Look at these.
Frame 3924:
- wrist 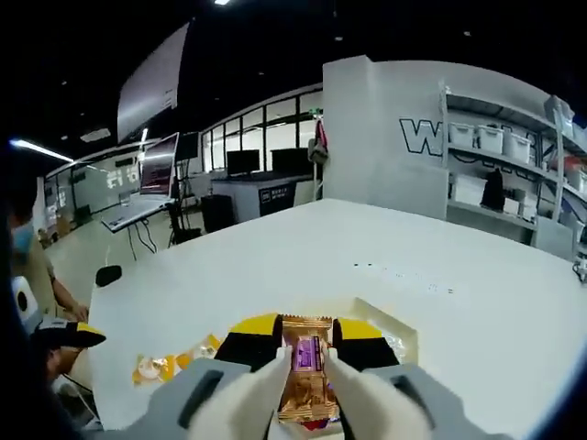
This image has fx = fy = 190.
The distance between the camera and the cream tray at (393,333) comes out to 8.7 inches.
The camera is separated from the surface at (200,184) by 164.0 inches.
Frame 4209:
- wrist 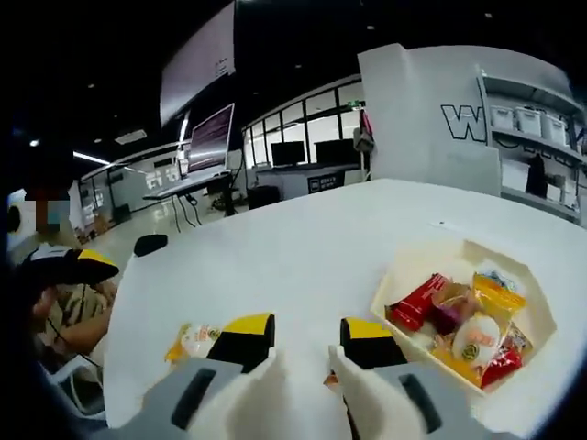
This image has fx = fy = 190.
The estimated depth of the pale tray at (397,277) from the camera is 7.2 inches.
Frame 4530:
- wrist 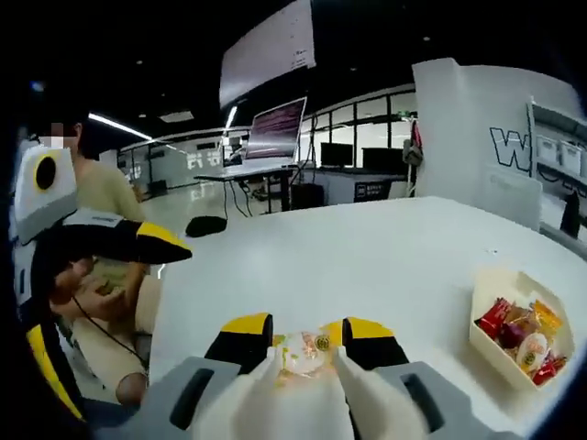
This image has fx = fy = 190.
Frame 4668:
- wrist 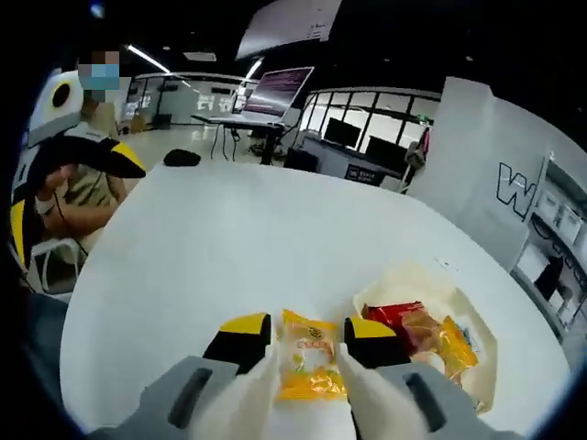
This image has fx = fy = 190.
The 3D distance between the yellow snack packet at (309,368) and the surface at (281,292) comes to 3.3 inches.
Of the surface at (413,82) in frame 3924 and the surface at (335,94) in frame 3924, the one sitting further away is the surface at (335,94) in frame 3924.
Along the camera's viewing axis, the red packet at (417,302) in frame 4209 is 5.6 inches out.
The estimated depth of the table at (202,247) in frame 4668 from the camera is 7.7 inches.
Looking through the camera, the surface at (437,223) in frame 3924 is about 28.6 inches away.
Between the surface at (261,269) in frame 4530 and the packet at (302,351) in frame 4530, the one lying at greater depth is the surface at (261,269) in frame 4530.
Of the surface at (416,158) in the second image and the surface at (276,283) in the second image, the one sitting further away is the surface at (416,158) in the second image.
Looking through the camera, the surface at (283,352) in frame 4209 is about 5.4 inches away.
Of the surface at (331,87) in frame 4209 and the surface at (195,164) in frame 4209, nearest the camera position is the surface at (195,164) in frame 4209.
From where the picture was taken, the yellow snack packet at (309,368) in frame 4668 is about 4.2 inches away.
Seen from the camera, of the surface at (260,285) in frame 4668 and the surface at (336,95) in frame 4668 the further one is the surface at (336,95) in frame 4668.
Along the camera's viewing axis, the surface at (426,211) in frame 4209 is 17.0 inches out.
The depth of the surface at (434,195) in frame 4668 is 82.7 inches.
